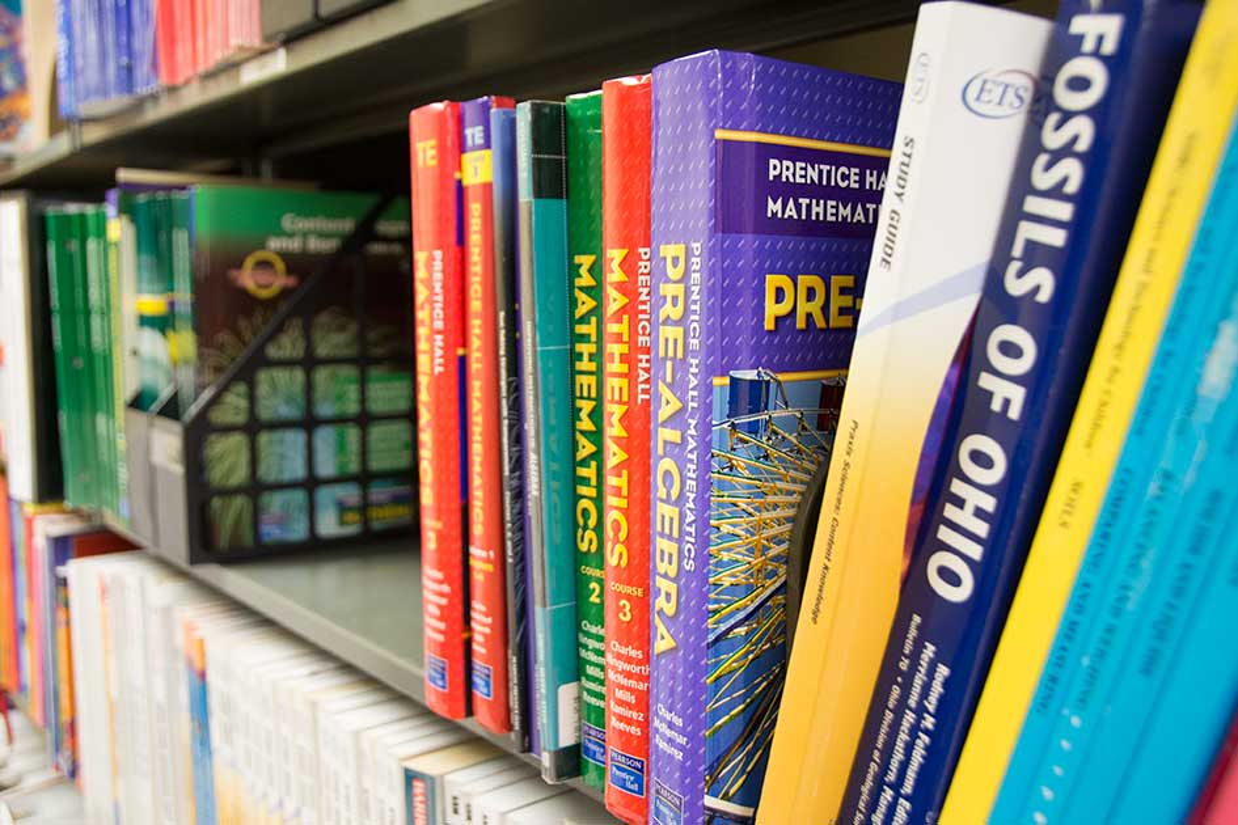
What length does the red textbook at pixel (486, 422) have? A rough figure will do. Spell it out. Twenty-seven centimetres.
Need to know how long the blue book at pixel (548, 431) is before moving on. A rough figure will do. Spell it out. Twenty-seven centimetres.
